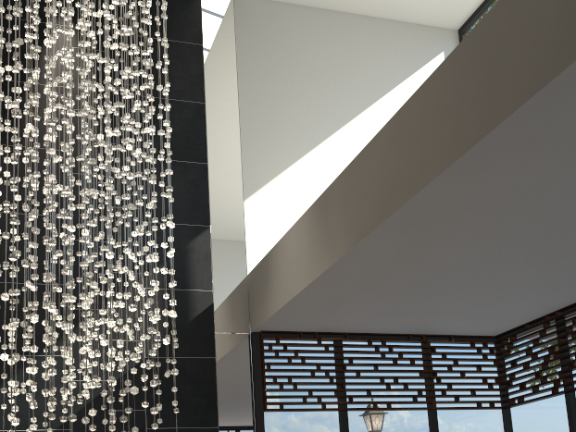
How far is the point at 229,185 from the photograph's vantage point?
6.88 m

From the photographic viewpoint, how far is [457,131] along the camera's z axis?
12.0ft

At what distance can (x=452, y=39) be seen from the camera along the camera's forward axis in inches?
326

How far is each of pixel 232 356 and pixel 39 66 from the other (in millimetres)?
2817

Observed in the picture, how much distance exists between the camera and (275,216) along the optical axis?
6.92m

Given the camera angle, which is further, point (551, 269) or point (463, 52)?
point (551, 269)

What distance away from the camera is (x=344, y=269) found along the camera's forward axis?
16.4 ft

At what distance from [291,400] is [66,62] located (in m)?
3.03

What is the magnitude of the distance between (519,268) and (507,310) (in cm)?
111

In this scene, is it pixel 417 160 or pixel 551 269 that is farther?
pixel 551 269

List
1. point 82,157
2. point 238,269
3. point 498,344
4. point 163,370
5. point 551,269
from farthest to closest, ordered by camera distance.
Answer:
point 498,344 → point 238,269 → point 163,370 → point 551,269 → point 82,157

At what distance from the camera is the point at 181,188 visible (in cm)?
673

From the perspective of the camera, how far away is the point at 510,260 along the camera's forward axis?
5034 mm

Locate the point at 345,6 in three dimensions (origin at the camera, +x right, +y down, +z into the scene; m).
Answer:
(0.54, -1.91, 7.89)

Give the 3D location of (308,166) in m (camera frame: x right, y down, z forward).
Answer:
(0.18, -0.42, 7.21)

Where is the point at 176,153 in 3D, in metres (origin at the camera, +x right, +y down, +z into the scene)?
(-0.93, -0.51, 6.83)

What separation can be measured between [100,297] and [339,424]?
218cm

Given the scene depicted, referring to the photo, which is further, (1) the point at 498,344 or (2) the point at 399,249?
(1) the point at 498,344

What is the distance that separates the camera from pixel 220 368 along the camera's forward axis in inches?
246

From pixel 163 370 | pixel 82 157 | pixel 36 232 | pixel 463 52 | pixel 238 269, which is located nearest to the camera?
pixel 463 52

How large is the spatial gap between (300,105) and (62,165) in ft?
7.94

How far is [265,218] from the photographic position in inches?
271

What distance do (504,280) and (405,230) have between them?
137 centimetres
